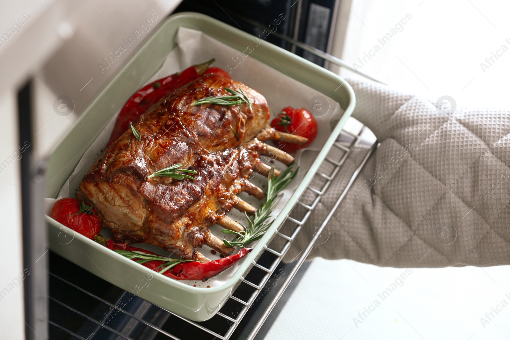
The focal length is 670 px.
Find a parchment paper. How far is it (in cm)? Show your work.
Location: (247, 76)
Endpoints: (47, 212), (294, 80)
Size in pixels = sqrt((294 - 47)**2 + (212 - 80)**2) = 280 px
Actual size ~ 31.1 cm
Distance from the camera = focal length * actual size / size in pixels = 670 * 31.1 / 280 = 74.4 cm
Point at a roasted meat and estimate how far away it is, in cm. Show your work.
Location: (196, 152)
Endpoints: (108, 227), (266, 103)
Size in pixels = sqrt((266 - 108)**2 + (227 - 103)**2) = 201 px
Actual size ~ 19.1 cm
Distance from the camera = focal length * actual size / size in pixels = 670 * 19.1 / 201 = 63.7 cm
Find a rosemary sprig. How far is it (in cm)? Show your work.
Location: (263, 210)
Endpoints: (237, 246), (293, 162)
Size in pixels = sqrt((293 - 237)**2 + (246 - 162)**2) = 101 px
Actual size ~ 10.0 cm
Distance from the camera = focal length * actual size / size in pixels = 670 * 10.0 / 101 = 66.3 cm
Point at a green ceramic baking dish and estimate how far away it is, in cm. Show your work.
Location: (110, 107)
Endpoints: (105, 278), (253, 38)
Size in pixels = sqrt((253 - 105)**2 + (278 - 38)**2) = 282 px
Actual size ~ 27.4 cm
Distance from the camera = focal length * actual size / size in pixels = 670 * 27.4 / 282 = 65.1 cm
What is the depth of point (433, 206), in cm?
71.4
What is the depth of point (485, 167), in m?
0.693
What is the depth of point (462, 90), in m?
0.850
